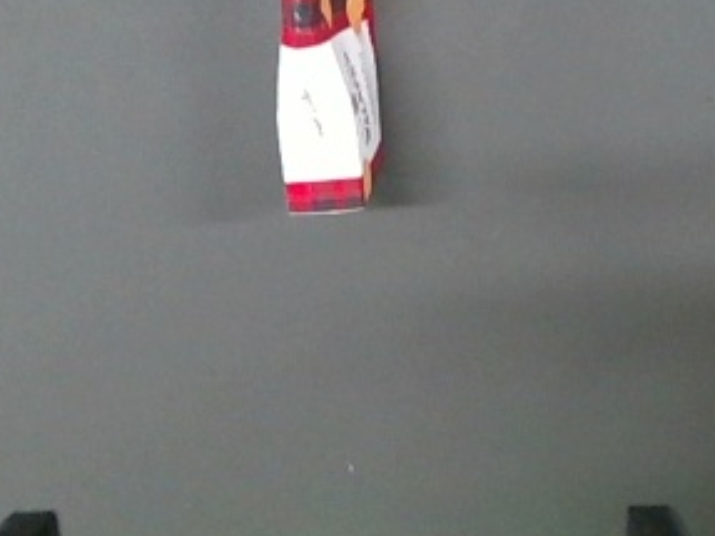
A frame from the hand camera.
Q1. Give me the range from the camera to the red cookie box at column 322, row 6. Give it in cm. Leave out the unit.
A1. 47.8

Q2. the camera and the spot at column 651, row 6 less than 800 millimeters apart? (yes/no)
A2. yes

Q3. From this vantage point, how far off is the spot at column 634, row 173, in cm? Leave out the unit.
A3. 59.0

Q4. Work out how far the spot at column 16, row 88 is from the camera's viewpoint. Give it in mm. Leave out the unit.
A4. 589

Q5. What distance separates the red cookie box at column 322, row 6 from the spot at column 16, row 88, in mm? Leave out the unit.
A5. 220

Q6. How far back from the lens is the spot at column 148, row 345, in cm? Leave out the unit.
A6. 65.0

